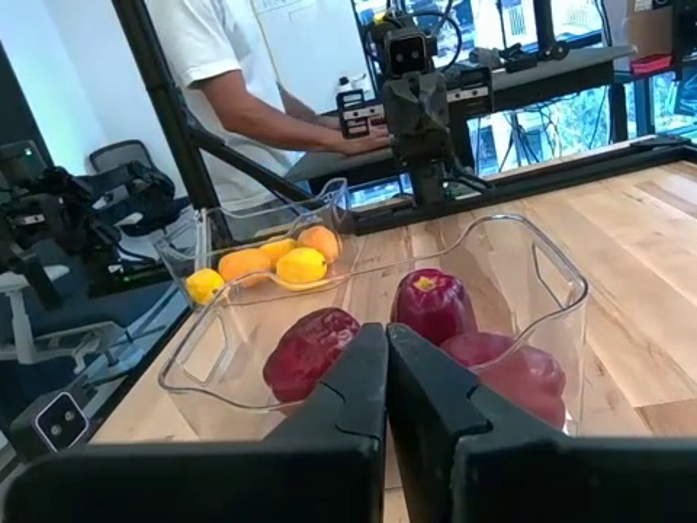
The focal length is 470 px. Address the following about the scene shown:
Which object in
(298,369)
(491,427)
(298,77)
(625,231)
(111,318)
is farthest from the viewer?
(298,77)

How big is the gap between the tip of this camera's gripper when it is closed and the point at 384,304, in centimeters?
41.9

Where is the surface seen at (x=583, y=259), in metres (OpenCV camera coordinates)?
(0.249, -0.002, 0.499)

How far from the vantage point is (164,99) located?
2.323 feet

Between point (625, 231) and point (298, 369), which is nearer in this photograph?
point (298, 369)

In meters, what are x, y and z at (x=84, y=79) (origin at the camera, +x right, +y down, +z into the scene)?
(-1.870, -1.292, 3.322)

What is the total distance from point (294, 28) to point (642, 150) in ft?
9.259

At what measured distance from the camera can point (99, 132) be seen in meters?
3.456

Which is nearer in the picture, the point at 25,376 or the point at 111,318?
the point at 111,318

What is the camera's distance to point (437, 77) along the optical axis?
1.790 feet

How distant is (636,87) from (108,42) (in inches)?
136.38

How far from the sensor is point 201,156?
0.747 metres

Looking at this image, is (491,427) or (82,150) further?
(82,150)

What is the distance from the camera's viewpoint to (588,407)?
0.312 m

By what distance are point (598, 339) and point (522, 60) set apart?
96.2 cm

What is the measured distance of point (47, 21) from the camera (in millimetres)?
3134

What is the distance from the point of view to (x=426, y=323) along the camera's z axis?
336mm

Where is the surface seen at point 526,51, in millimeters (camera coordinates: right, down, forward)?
(458, -541, 1213)

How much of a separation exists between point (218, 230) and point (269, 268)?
180 mm

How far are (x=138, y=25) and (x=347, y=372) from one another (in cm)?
75.4

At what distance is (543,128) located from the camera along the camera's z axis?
109.30 inches

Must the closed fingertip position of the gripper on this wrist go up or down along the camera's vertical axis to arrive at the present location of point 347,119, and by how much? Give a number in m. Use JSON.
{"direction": "up", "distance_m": 0.194}

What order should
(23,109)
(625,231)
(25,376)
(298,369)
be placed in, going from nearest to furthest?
(298,369) → (625,231) → (25,376) → (23,109)

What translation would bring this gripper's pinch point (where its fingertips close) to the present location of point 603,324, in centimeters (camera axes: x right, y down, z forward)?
(20.0, 3.3, 27.9)

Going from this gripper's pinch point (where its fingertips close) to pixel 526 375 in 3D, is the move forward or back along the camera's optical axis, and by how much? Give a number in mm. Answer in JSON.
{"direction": "forward", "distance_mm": 165}

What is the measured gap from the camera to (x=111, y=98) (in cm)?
337.0

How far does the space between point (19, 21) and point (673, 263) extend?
12.252 ft
